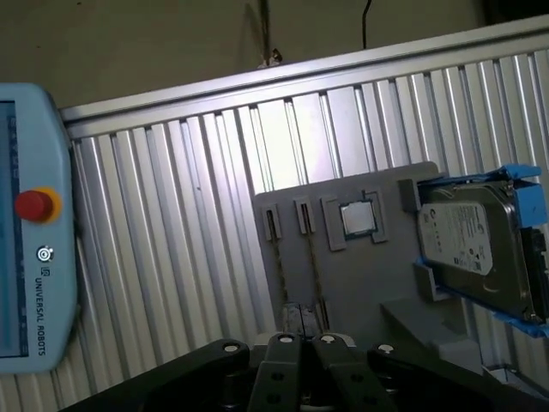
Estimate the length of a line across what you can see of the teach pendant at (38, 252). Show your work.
Physical span ≈ 29.0 cm
Endpoints: (38, 87), (38, 372)
Apparent span = 372 − 87 = 285 px
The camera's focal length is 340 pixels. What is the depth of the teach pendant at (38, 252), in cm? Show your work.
Depth = focal length × physical span / apparent span = 340 × 29.0 / 285 = 34.6 cm
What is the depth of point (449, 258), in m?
0.315
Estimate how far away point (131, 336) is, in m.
0.378
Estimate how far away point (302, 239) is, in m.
0.370
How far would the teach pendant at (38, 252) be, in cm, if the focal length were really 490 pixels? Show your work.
Depth = focal length × physical span / apparent span = 490 × 29.0 / 285 = 49.9 cm
